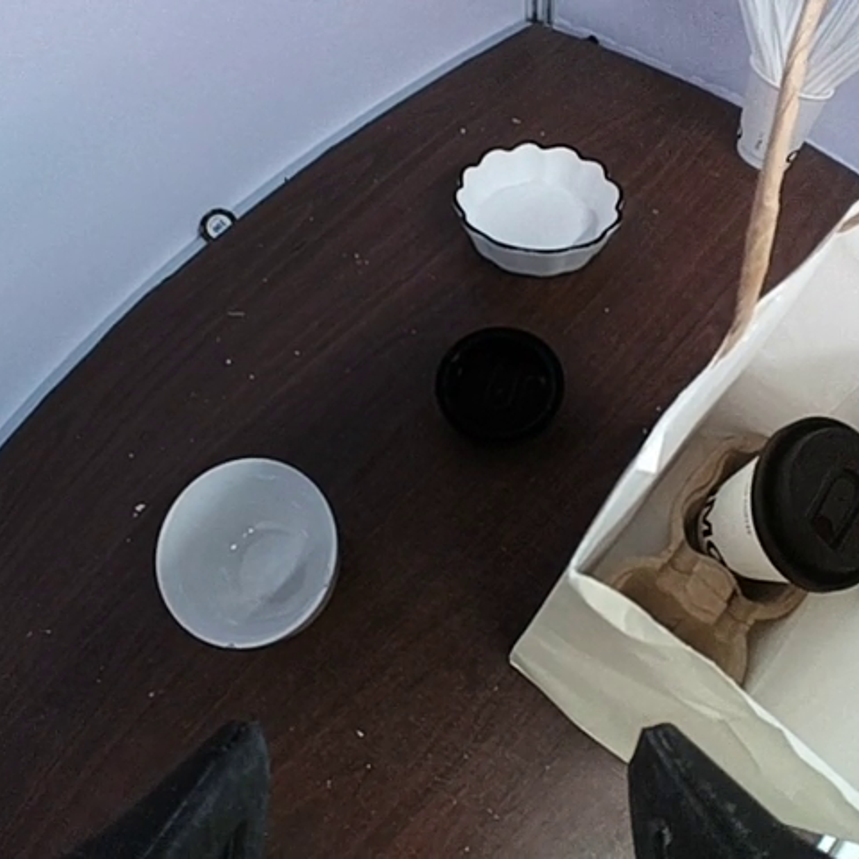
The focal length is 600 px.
Compute the distance along the gripper's forward axis from the finger tips to the black lid at <501, 376>. Use m. Leave out the unit. 0.350
